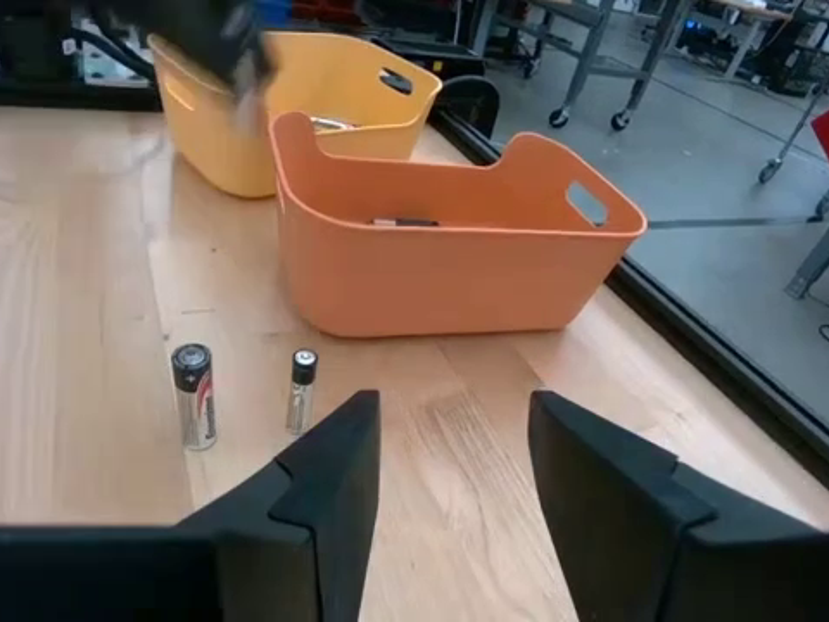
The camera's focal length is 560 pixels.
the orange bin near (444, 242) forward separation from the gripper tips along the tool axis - 16cm.
